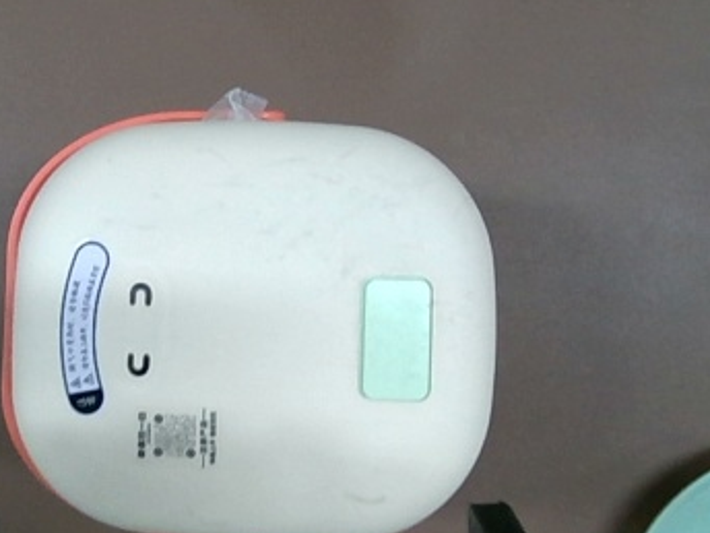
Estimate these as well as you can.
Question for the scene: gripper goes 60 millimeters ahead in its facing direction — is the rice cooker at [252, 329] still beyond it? yes
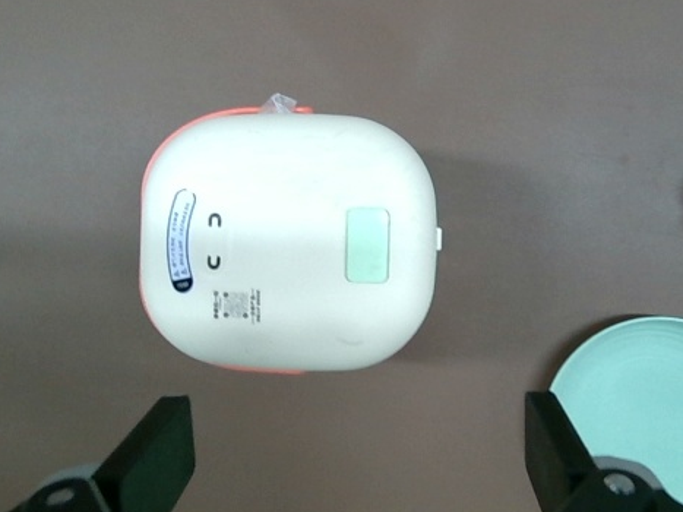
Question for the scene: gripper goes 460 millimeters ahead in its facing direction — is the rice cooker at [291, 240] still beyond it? no
